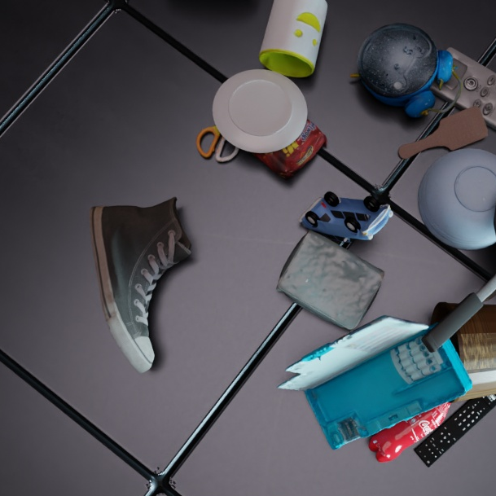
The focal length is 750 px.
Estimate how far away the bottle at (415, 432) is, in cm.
101.5
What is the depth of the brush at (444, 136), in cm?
110.9
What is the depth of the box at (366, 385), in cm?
95.1
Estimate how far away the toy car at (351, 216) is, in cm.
102.4
